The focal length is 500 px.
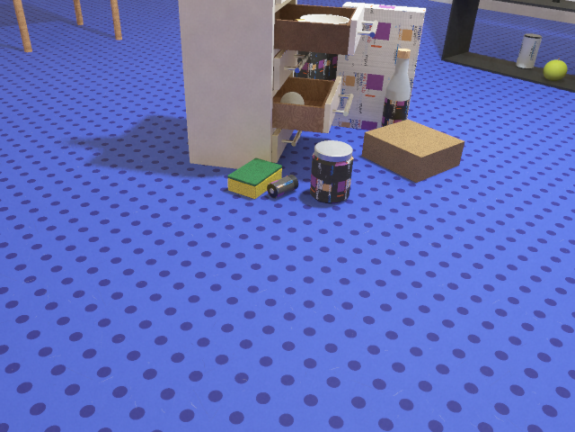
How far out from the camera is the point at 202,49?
1.021m

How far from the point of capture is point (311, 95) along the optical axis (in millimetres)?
1254

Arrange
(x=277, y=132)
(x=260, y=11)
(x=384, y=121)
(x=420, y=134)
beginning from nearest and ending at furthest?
(x=260, y=11)
(x=277, y=132)
(x=420, y=134)
(x=384, y=121)

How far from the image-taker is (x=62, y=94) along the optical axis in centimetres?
153.6

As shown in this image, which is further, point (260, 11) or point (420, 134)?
point (420, 134)

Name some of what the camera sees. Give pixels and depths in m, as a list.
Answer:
- bottle (397, 91): 1.229 m
- box (412, 149): 1.117 m
- battery (282, 186): 1.025 m

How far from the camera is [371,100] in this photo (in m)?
1.333

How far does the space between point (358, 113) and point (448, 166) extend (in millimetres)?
306

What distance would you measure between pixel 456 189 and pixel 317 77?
0.473 metres

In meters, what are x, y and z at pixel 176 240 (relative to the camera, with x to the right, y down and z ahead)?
(-0.197, 0.044, 0.893)

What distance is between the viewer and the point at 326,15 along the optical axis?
3.668 feet

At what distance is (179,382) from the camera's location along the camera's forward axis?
2.059 ft

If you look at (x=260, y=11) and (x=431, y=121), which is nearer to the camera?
(x=260, y=11)

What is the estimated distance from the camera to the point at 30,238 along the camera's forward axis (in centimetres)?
88.3

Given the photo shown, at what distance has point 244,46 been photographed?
100.0 cm

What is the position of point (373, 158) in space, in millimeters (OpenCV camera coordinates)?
(205, -136, 1200)

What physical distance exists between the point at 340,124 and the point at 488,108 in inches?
20.62

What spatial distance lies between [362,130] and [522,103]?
0.630 m
